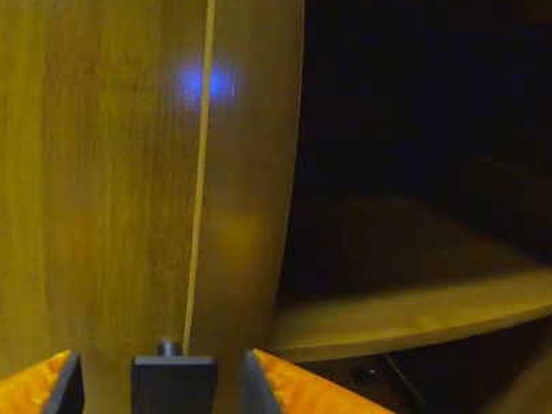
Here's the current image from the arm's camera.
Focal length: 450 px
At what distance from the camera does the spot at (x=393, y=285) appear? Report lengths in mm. 258 mm
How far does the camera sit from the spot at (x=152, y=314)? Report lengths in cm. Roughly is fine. 17 cm
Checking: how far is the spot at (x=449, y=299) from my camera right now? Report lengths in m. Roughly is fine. 0.24 m
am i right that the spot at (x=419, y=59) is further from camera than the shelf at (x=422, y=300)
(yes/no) yes
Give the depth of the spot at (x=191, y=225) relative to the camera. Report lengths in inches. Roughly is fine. 6 in
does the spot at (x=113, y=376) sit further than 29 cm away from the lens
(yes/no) no
